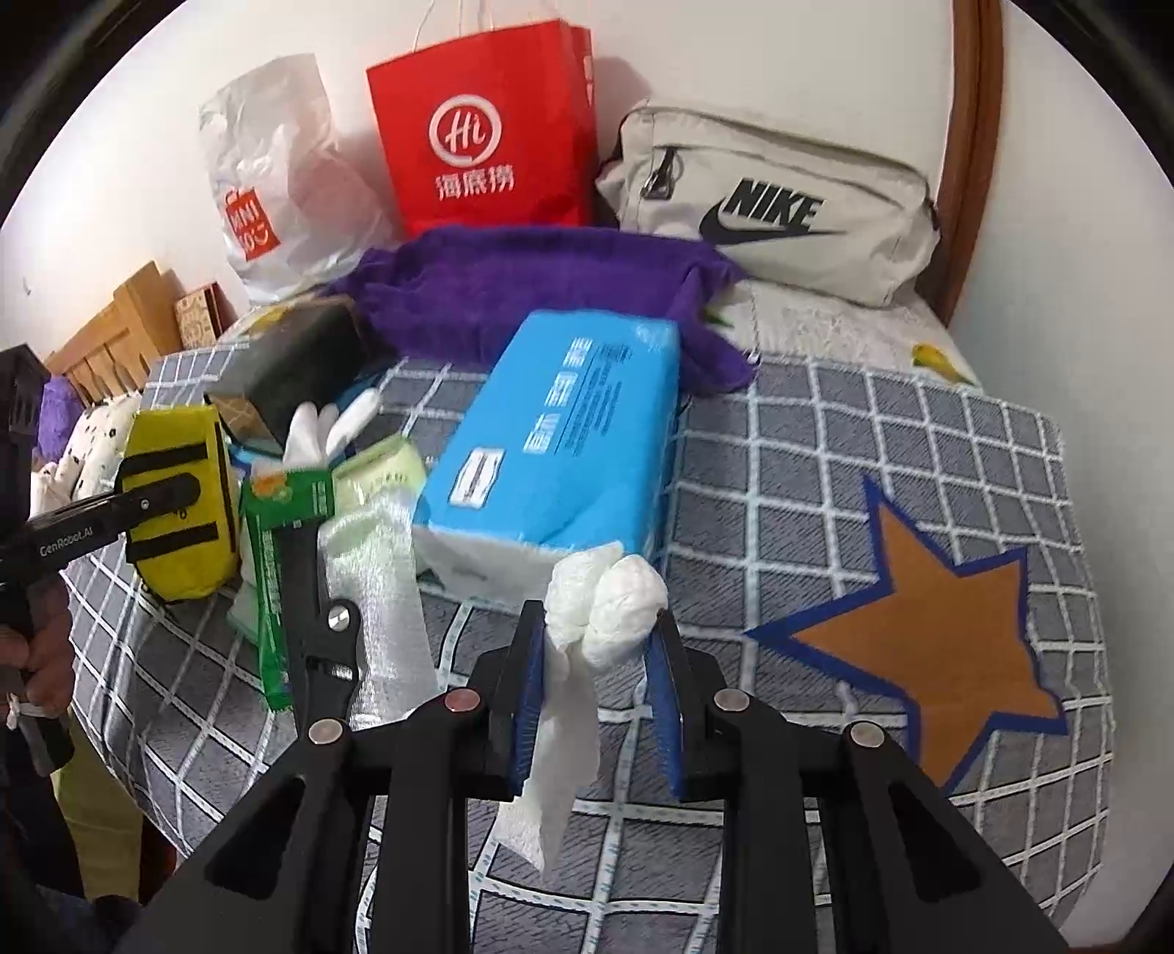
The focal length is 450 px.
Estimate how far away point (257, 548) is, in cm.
17.4
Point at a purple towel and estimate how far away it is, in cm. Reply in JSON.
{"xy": [454, 293], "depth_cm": 38.5}
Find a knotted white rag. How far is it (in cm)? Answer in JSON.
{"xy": [605, 597], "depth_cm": 10.7}
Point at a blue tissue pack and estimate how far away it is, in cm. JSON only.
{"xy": [552, 465], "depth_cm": 16.7}
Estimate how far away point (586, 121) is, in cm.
37.2
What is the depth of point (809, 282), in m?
0.373
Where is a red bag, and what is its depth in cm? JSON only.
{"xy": [486, 120], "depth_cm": 33.3}
